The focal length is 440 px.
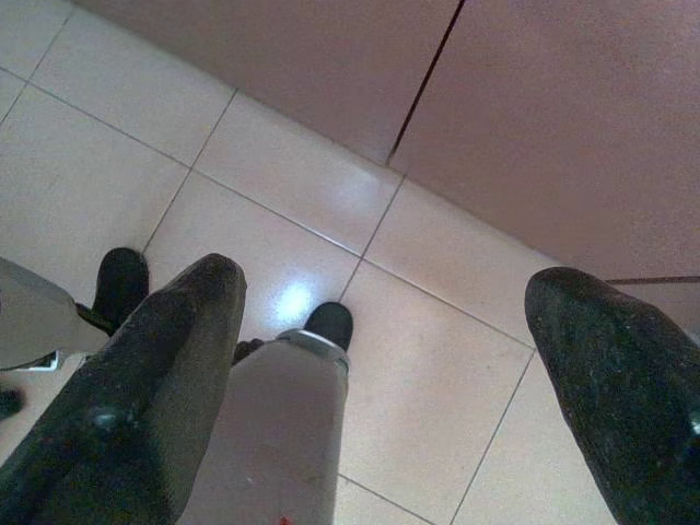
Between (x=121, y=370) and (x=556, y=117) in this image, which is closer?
(x=121, y=370)

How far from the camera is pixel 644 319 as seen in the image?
68 mm

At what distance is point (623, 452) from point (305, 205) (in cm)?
60.7

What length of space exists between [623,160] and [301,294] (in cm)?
44.3

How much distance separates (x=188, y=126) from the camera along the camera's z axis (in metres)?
0.657

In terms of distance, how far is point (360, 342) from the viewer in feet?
2.143

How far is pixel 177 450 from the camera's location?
0.214 ft

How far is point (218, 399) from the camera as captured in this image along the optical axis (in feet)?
0.275

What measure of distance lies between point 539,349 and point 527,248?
23.76 inches

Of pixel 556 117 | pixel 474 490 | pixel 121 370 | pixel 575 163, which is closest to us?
pixel 121 370

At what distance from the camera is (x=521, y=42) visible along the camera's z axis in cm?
28.3

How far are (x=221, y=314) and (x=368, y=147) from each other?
54.0 cm

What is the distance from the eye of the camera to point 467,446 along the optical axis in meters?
0.645

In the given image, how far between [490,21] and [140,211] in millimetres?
553

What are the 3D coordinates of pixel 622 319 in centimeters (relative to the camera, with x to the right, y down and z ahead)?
(4.3, 1.0, 6.9)

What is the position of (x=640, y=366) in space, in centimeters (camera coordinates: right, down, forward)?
(4.3, 1.6, 6.4)

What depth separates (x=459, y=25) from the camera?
297 millimetres

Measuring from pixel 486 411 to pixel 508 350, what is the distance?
96 mm

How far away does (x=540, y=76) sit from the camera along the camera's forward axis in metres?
0.301

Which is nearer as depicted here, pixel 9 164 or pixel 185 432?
pixel 185 432

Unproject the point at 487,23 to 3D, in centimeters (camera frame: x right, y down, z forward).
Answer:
(9.0, -15.0, 28.4)

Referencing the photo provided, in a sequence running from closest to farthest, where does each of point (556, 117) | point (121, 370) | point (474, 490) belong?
1. point (121, 370)
2. point (556, 117)
3. point (474, 490)

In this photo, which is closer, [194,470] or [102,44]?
[194,470]
